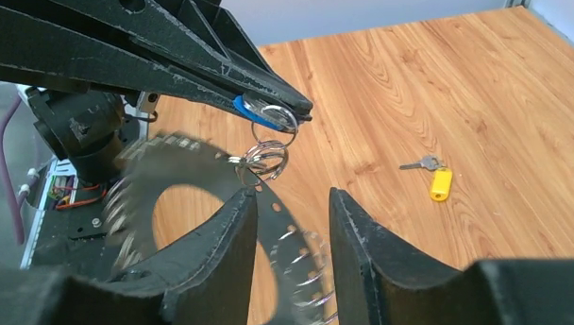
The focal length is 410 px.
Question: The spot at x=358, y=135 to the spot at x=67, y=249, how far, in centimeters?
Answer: 38.7 cm

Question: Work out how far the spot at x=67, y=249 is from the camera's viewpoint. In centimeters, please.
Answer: 46.7 cm

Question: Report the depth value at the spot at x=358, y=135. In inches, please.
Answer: 22.2 in

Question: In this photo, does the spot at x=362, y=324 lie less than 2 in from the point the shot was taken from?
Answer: no

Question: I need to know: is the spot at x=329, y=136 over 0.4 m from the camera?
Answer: yes

